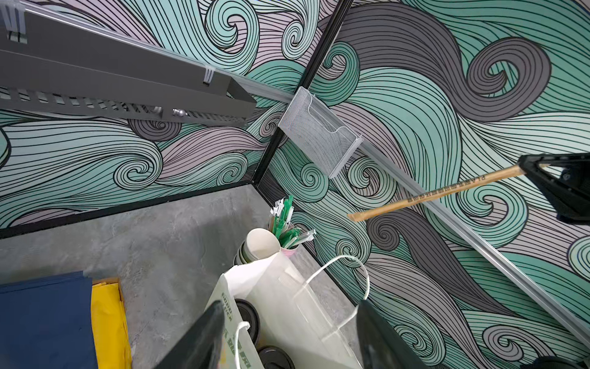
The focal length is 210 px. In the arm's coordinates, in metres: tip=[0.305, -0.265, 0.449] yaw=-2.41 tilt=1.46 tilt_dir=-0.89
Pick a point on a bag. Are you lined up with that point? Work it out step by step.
Bag: at (298, 328)
Going straight down, the gripper lands: below the picture
Offset right in the picture ≈ 0.148 m
Offset up in the picture ≈ 0.126 m
Picture right, in the arm's axes = (cos(yaw), sin(yaw)) = (cos(-2.41), sin(-2.41)) = (-0.744, -0.668)
Picture up, in the arm's axes = (-sin(yaw), cos(yaw)) = (0.668, -0.744)
Move = offset right × picture right + offset up × picture up = 0.148 × (-0.744, -0.668) + 0.126 × (0.668, -0.744) = (-0.026, -0.193) m
Target = tip + move = (0.305, -0.265) + (-0.026, -0.193) = (0.279, -0.458) m
Distance to move = √((-0.026)² + (-0.193)²) = 0.195 m
Lined up (within 0.02 m)? 0.195 ≥ 0.02, so no
